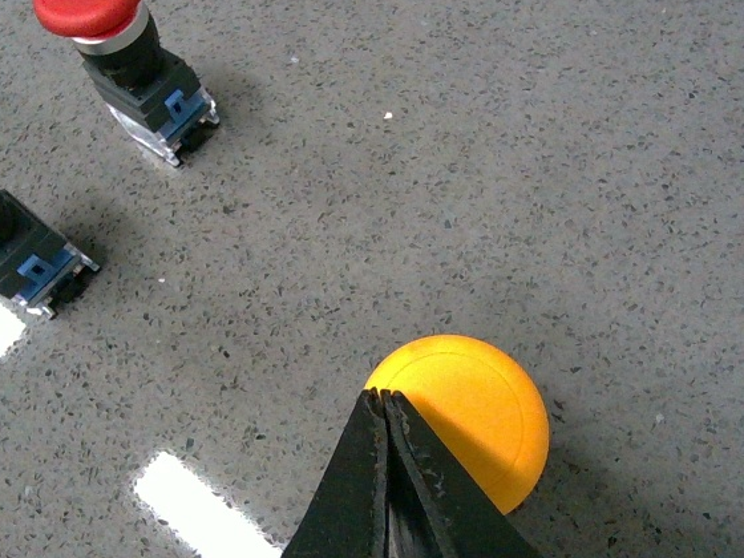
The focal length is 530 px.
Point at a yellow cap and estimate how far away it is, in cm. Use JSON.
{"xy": [468, 388], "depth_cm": 10.9}
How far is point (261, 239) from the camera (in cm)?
21.6
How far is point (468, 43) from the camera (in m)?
0.238
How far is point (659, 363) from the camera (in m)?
0.179
